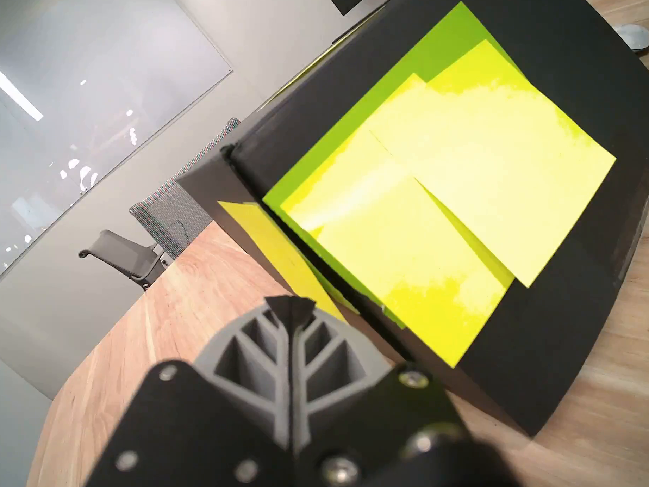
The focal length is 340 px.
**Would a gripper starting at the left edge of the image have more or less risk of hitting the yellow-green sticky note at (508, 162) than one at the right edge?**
Less

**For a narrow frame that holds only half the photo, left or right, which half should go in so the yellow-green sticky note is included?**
Right

